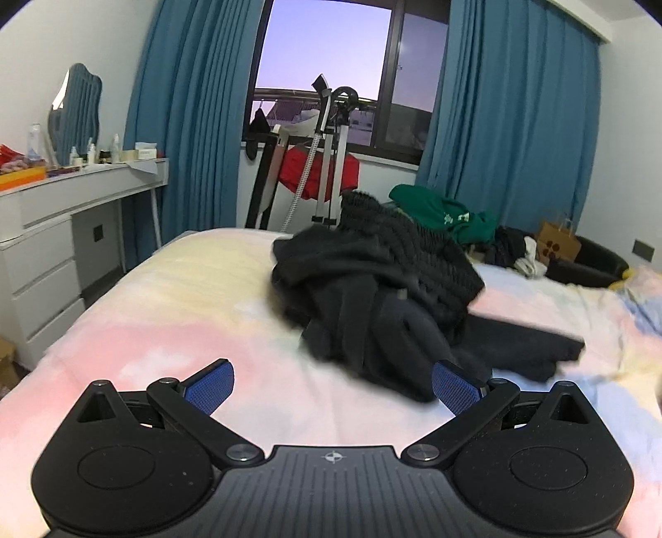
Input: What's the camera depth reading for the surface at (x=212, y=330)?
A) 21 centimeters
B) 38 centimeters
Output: B)
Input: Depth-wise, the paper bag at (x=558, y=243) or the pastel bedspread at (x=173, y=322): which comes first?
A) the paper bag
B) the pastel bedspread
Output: B)
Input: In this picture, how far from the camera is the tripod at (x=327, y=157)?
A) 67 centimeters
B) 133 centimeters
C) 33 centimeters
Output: B)
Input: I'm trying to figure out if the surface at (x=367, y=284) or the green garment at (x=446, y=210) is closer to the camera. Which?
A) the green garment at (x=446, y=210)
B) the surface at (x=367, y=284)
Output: B)
